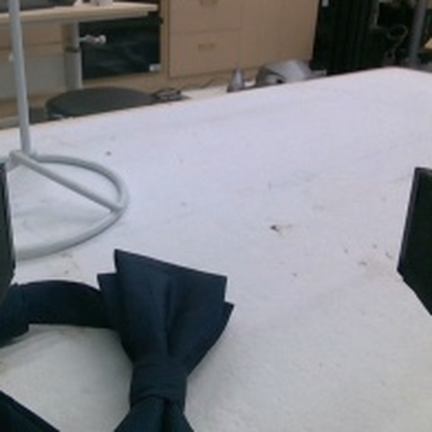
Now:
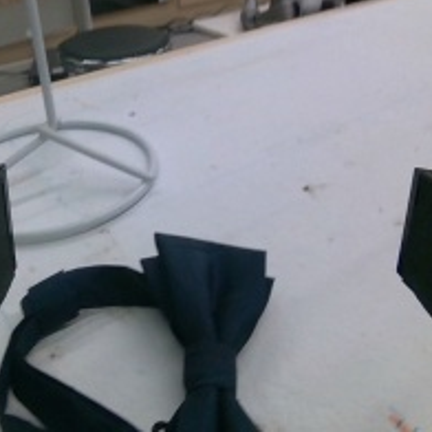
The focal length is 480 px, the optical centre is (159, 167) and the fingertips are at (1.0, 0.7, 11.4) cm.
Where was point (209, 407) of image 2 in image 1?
[153, 419]
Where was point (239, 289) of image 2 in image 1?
[196, 309]
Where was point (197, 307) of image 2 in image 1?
[150, 321]
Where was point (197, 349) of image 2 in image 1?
[146, 361]
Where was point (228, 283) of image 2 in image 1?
[185, 303]
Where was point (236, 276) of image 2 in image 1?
[195, 297]
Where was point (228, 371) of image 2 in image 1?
[177, 385]
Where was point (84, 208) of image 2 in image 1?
[49, 233]
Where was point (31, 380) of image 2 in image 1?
out of view
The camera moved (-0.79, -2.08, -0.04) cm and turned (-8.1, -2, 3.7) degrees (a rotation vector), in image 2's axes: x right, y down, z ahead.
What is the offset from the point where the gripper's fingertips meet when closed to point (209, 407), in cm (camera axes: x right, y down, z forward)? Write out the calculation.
In image 1: (153, 419)
Lens distortion: small
Corrected for the turn = (153, 419) rotated by (8.1, 2, -3.7) degrees = (183, 337)
Shift in y = 337 − 407 = -70 px
Pixels from centre = 337 − 167 = 170 px
Depth = (focal length × move down − pixels from centre × move ahead) / shift = (480 × (-2.08) − 170 × (-0.04)) / (-70) = (-998.4 − (-6.8)) / (-70) = -991.6 / (-70) = 14.2 cm
Right of the camera = (x − centre x) × depth / focal length = (209 − 159) × 14.2 / 480 = 1.5 cm
Down from the camera = (y − centre y) × depth / focal length = (407 − 167) × 14.2 / 480 = 7.1 cm
From the fingertips = (right, down, depth) − fingertips = (1.5, 7.1, 14.2) − (1.0, 0.7, 11.4) = (0.5, 6.4, 2.8) cm
Between the fingers? no
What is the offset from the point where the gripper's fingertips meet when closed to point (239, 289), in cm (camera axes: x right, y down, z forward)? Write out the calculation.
In image 1: (196, 309)
Lens distortion: small
Corrected for the turn = (196, 309) rotated by (8.1, 2, -3.7) degrees = (218, 235)
Shift in y = 235 − 289 = -54 px
Pixels from centre = 235 − 167 = 68 px
Depth = (focal length × move down − pixels from centre × move ahead) / shift = (480 × (-2.08) − 68 × (-0.04)) / (-54) = (-998.4 − (-2.72)) / (-54) = -995.68 / (-54) = 18.4 cm
Right of the camera = (x − centre x) × depth / focal length = (239 − 159) × 18.4 / 480 = 3.1 cm
Down from the camera = (y − centre y) × depth / focal length = (289 − 167) × 18.4 / 480 = 4.7 cm
From the fingertips = (right, down, depth) − fingertips = (3.1, 4.7, 18.4) − (1.0, 0.7, 11.4) = (2.1, 4.0, 7.0) cm
Between the fingers? no
